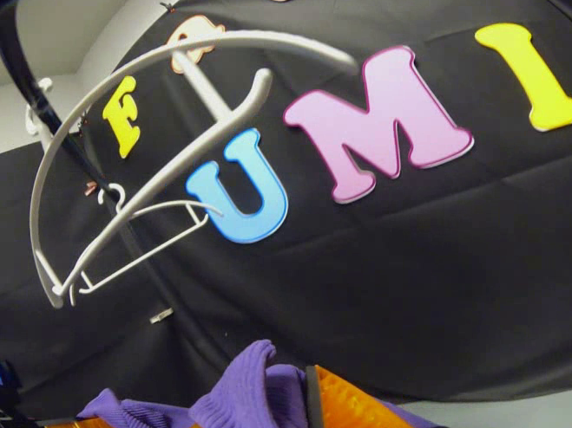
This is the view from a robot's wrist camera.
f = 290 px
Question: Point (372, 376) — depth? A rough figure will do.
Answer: About 70 centimetres

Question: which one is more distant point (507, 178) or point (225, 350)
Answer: Point (225, 350)

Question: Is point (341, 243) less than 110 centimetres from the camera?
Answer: Yes

